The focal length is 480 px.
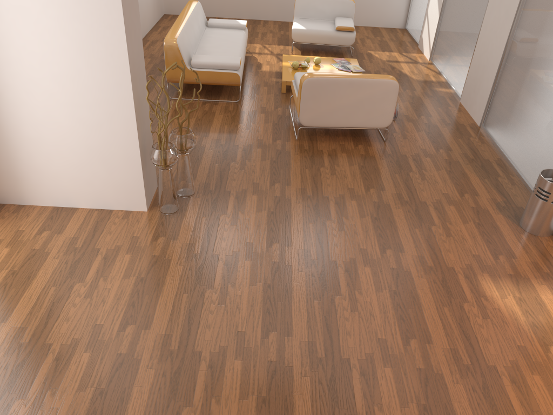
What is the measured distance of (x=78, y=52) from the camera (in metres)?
2.93

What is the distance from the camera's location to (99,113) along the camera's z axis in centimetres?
316

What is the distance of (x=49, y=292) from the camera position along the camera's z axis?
2879 millimetres

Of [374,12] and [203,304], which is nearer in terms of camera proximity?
[203,304]

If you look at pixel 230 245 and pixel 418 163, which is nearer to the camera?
pixel 230 245

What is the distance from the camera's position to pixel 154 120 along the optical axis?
4.91 metres

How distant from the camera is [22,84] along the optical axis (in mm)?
3054

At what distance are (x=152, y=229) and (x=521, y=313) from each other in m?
2.49

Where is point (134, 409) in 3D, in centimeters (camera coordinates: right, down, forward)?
(-68, 97, 229)

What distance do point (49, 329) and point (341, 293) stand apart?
1.71 meters

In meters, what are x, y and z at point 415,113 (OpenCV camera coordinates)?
(1.57, -1.07, 5.42)

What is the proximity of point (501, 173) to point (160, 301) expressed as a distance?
3271mm

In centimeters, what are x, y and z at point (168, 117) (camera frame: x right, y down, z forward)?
(-112, -93, 498)

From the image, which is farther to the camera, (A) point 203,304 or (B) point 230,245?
(B) point 230,245

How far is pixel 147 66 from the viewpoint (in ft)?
20.4

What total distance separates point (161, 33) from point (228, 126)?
3.48 meters

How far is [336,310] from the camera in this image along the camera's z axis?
114 inches

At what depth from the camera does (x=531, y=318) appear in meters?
2.91

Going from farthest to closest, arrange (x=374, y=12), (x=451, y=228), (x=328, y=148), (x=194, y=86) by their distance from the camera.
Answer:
(x=374, y=12) > (x=194, y=86) > (x=328, y=148) > (x=451, y=228)

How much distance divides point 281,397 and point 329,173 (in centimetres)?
226

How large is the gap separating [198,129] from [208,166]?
0.74m

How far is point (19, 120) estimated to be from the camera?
320 cm

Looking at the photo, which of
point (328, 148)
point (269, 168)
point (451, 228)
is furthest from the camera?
point (328, 148)
